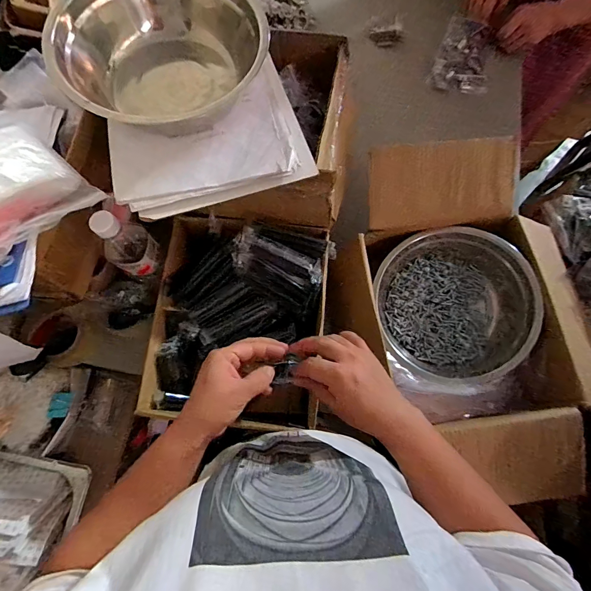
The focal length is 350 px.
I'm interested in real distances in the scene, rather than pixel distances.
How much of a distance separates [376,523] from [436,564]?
0.05 m

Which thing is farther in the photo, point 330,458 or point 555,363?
point 555,363

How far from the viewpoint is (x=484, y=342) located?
0.60m

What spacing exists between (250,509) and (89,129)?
504 mm

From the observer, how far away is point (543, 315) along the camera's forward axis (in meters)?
0.54

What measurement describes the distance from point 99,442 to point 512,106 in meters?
1.08

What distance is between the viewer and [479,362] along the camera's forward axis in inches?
23.45

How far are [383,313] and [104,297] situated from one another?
1.531 ft

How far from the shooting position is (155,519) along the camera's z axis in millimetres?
297

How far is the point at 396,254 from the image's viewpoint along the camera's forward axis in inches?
23.62

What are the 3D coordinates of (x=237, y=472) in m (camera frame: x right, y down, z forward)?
(-0.055, 0.169, 0.338)

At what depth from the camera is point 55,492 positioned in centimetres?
55.7

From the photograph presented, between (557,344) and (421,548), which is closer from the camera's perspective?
(421,548)

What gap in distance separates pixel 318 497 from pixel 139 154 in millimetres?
437

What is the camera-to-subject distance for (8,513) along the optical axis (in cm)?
51.5

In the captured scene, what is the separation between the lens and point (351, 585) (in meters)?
0.24

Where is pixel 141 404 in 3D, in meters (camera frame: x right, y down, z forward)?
(-0.215, 0.152, 0.494)

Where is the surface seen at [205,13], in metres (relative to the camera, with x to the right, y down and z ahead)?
(-0.114, -0.357, 0.450)

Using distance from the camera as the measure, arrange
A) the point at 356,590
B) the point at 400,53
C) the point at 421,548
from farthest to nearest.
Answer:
1. the point at 400,53
2. the point at 421,548
3. the point at 356,590

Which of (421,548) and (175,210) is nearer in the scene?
(421,548)

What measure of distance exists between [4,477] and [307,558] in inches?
22.33

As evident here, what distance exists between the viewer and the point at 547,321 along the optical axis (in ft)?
1.76

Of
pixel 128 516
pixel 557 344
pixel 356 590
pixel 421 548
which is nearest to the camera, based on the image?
pixel 356 590
